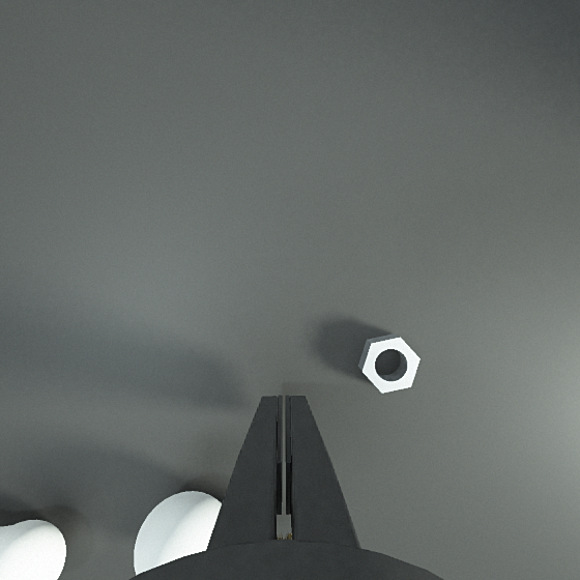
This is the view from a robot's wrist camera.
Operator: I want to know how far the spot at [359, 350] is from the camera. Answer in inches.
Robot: 5.2in
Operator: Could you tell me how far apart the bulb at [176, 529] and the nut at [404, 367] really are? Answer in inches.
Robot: 3.2in
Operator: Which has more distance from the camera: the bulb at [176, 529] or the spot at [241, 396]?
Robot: the spot at [241, 396]
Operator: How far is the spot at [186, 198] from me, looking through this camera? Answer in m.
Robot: 0.133m
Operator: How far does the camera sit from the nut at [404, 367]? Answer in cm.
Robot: 12.8cm
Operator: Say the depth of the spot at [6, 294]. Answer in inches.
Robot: 5.3in
